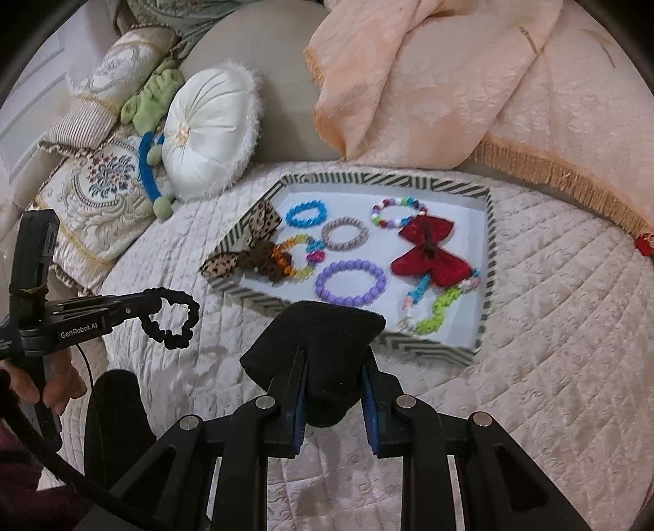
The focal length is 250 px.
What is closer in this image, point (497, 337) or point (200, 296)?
point (497, 337)

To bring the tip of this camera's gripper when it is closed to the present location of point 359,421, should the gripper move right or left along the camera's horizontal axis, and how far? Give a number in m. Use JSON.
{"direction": "right", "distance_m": 0.023}

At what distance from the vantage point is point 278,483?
15.7 cm

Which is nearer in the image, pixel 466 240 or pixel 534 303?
pixel 534 303

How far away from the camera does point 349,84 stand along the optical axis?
0.316 m

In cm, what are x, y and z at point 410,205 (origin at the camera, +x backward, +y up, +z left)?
(-31.4, 11.4, -10.9)

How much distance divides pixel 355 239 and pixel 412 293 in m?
0.101

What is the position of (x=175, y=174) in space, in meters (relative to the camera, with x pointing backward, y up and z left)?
(-0.526, 0.305, 0.404)

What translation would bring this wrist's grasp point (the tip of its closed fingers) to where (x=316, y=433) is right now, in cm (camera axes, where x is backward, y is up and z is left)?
(-5.0, -7.8, 1.2)

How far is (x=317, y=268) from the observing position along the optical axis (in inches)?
11.42

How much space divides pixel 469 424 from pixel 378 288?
18.7cm

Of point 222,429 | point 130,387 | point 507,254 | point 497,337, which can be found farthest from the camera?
point 130,387

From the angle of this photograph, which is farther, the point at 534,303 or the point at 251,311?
the point at 251,311

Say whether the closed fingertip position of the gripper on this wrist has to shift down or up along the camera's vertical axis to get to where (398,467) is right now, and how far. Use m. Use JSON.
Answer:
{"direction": "down", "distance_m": 0.093}

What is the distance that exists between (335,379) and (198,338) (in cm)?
23.7

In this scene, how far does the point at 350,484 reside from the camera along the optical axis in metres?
0.147

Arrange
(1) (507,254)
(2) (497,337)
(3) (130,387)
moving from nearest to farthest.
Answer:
(2) (497,337)
(1) (507,254)
(3) (130,387)

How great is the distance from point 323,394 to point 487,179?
0.410 m

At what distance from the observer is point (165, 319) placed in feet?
1.025

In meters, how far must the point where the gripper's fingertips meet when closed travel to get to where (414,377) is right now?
0.098

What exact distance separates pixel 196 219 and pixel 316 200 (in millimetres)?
294

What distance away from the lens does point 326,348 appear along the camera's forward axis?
4.34 inches

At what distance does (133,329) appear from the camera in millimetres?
325

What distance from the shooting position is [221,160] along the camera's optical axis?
46.8cm

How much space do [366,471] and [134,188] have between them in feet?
2.770

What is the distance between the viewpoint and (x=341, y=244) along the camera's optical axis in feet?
0.967

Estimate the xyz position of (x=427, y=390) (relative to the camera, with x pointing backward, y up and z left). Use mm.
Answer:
(-180, -80, -79)
